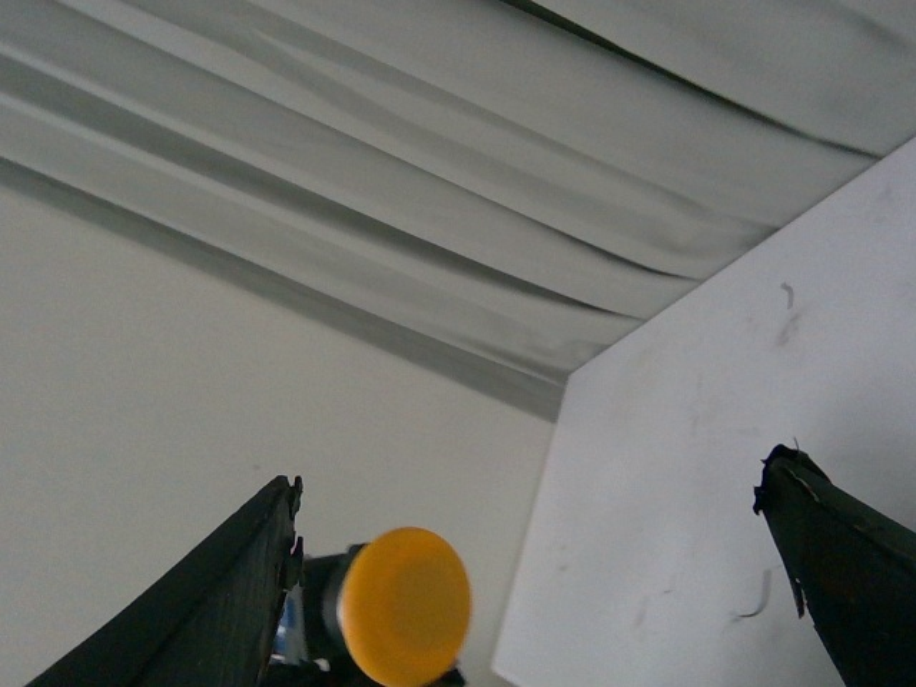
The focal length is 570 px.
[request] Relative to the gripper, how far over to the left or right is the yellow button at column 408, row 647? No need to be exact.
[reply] Left 0.02m.
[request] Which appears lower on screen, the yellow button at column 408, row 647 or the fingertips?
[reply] The yellow button at column 408, row 647.
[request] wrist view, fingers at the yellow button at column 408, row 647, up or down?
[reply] Down.
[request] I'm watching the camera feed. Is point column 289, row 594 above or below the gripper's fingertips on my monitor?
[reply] Below.
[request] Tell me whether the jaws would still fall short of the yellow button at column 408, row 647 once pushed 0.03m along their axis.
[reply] No.
